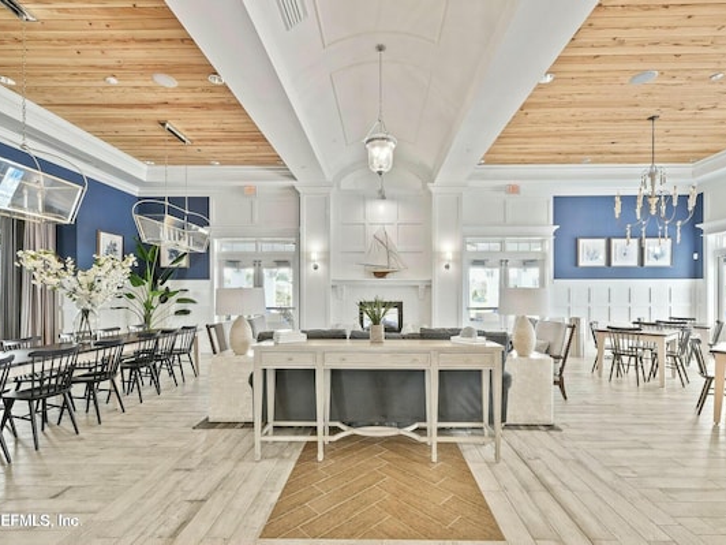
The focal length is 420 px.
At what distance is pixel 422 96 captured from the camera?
5.28 m

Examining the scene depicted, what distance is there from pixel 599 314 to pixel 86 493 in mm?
8664

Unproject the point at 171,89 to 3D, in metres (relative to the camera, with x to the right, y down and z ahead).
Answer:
(-2.16, -2.06, 4.82)

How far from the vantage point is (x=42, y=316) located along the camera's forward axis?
20.9ft

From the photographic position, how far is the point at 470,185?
27.1 ft

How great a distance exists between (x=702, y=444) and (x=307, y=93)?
206 inches

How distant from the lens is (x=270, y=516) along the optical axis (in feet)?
8.52

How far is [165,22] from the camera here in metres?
3.58

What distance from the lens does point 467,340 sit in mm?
3587

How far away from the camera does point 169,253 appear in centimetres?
845

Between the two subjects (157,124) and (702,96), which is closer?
(702,96)

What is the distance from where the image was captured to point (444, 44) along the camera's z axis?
157 inches

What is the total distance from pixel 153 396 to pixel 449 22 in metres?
5.39

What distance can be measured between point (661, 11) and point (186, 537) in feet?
16.4

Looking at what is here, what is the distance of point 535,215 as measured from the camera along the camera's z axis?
27.5 feet

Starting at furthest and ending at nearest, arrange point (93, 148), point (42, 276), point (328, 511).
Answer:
point (93, 148) > point (42, 276) > point (328, 511)

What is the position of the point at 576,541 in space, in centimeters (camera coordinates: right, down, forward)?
(119, 149, 230)

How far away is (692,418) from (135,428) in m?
5.73

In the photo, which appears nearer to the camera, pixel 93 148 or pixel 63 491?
pixel 63 491

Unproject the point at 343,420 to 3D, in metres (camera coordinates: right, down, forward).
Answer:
(-0.18, 1.39, 3.98)

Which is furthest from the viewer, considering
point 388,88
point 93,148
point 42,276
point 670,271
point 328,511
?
point 670,271

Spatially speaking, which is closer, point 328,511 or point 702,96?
point 328,511

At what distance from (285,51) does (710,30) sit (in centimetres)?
368
